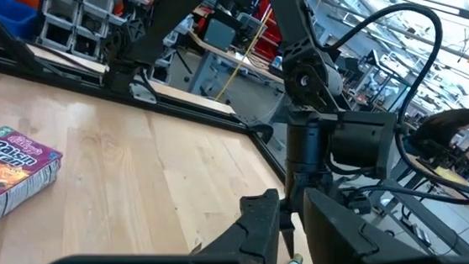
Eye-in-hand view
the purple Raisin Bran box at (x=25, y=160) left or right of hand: Left.
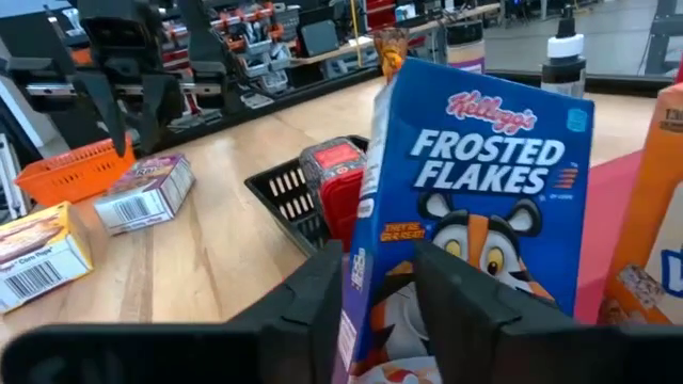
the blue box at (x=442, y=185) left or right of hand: Right.
